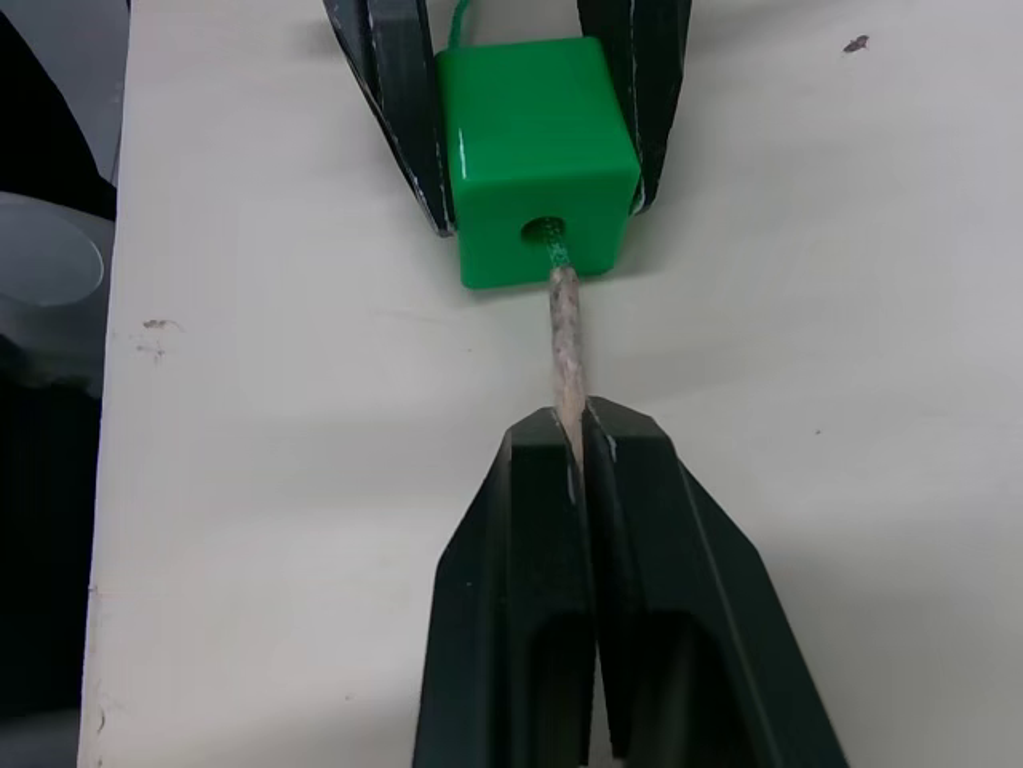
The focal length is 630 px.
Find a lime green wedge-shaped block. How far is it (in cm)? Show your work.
Location: (541, 151)
Edges: (451, 170), (633, 150)
Size in the image = sqrt((633 - 451)^2 + (170 - 150)^2) = 183 px
Real size ≈ 2.8 cm
Depth = focal length * real size / size in the image = 630 * 2.8 / 183 = 9.6 cm
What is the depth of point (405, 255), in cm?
12.4
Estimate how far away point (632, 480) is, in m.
0.072
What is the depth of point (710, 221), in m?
0.122
